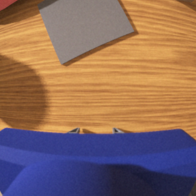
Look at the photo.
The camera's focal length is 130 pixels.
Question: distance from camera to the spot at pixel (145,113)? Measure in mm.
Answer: 126 millimetres

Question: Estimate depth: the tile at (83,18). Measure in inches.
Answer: 4.3 inches

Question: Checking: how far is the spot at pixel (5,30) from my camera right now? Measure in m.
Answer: 0.116 metres

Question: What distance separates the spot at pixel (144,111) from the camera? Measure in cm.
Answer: 12.5 centimetres

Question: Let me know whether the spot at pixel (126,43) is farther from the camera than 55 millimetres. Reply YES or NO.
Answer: YES

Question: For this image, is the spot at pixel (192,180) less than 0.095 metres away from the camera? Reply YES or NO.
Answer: YES

